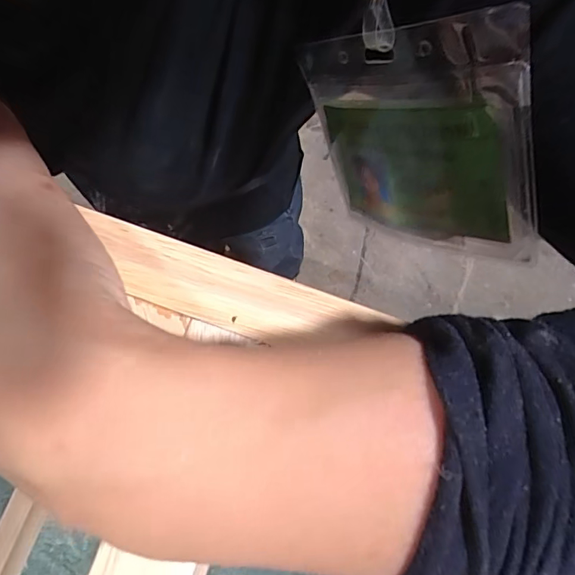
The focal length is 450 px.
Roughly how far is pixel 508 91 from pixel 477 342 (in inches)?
3.06

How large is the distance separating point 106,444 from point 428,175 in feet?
0.44

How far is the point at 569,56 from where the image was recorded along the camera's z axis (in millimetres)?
126

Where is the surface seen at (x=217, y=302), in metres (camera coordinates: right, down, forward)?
(-0.022, 0.005, 0.144)

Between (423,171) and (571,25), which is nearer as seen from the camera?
(571,25)

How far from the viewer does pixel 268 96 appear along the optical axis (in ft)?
0.71

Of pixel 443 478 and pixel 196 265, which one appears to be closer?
pixel 443 478

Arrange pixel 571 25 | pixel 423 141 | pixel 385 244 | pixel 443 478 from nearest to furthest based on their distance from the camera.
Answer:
1. pixel 443 478
2. pixel 571 25
3. pixel 423 141
4. pixel 385 244

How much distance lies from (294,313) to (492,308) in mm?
1448

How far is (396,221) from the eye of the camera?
20.0cm

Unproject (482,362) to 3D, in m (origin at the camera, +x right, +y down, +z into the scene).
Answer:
(0.039, 0.015, 0.091)

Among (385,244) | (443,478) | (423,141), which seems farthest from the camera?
(385,244)

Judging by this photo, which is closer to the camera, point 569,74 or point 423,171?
point 569,74

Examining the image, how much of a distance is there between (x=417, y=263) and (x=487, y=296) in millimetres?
250

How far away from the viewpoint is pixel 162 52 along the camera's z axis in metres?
0.20

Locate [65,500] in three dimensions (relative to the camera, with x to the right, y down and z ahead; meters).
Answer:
(-0.047, 0.045, 0.095)

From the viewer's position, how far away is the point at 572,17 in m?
0.12

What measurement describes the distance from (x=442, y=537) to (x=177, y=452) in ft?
0.17

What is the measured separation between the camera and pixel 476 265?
1.47 metres

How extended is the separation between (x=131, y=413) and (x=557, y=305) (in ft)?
5.23

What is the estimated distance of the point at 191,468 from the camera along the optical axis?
0.09 meters

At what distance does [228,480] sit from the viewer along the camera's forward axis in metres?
0.09

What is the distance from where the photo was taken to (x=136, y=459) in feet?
0.28
